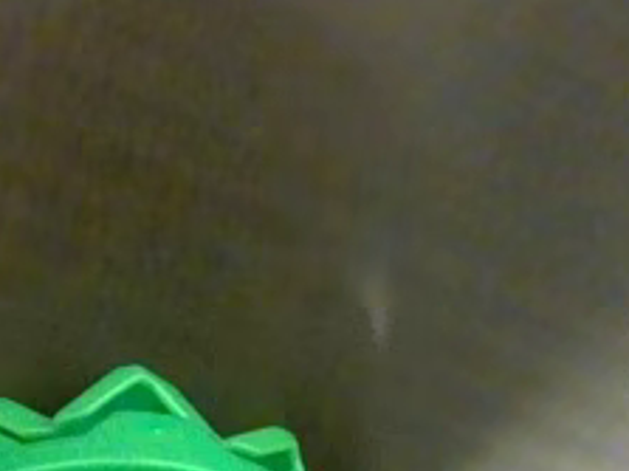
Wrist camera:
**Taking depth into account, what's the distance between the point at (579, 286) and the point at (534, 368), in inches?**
0.4 inches

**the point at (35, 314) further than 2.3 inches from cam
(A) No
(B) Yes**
B

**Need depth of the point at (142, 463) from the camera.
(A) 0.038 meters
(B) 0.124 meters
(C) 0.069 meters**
C

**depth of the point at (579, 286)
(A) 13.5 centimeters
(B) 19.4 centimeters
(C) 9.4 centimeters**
C

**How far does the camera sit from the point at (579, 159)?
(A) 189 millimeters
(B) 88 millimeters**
B

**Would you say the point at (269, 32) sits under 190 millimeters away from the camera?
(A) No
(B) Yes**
B

